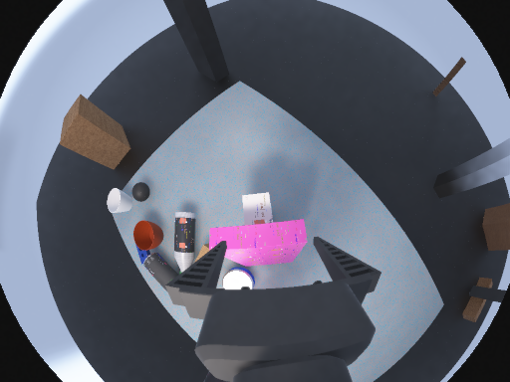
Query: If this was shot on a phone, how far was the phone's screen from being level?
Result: 14 degrees
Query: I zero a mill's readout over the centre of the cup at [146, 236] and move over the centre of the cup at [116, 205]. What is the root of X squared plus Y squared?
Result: 0.195 meters
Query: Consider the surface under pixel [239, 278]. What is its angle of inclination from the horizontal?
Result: 1 degree
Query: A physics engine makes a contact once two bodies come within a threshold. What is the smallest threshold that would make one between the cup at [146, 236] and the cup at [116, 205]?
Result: 0.106 meters
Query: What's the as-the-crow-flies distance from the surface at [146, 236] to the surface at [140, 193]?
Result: 0.143 meters
